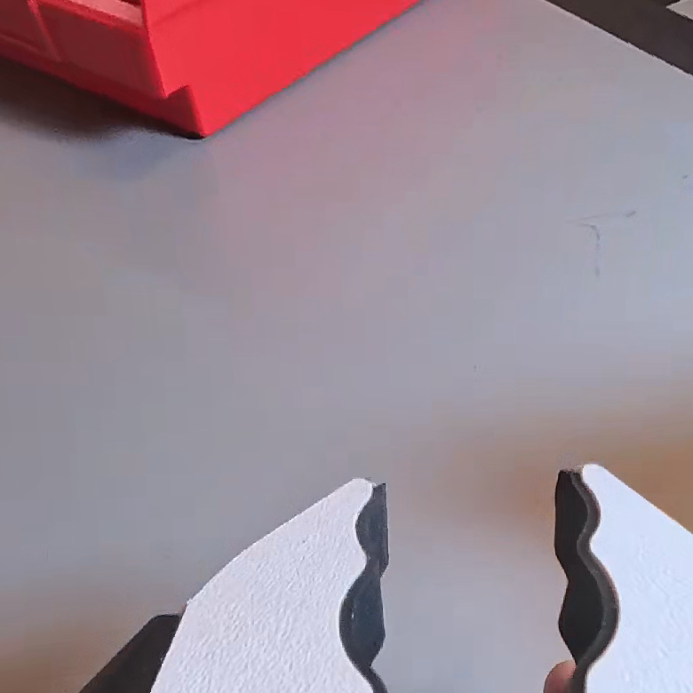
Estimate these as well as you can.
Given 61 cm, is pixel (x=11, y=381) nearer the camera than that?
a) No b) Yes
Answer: b) Yes
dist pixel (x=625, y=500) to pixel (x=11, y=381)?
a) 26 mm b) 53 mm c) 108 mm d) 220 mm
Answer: d) 220 mm
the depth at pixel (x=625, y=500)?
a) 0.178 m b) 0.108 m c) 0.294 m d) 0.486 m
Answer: b) 0.108 m
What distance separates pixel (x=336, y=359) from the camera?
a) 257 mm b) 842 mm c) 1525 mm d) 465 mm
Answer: a) 257 mm
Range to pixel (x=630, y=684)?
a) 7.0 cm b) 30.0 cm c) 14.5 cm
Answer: a) 7.0 cm
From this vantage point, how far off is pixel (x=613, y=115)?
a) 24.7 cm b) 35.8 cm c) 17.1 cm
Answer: b) 35.8 cm
